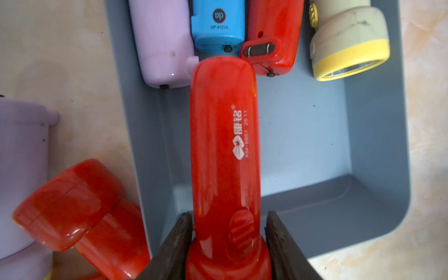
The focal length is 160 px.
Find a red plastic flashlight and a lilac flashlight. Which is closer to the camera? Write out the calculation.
Red plastic flashlight: pixel (223, 145), depth ≈ 6.2 cm
Lilac flashlight: pixel (162, 43), depth ≈ 9.0 cm
Compare the depths: 6.2 < 9.0
Closer to the camera: red plastic flashlight
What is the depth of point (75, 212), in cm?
8.5
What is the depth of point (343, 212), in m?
0.133
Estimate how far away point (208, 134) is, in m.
0.063
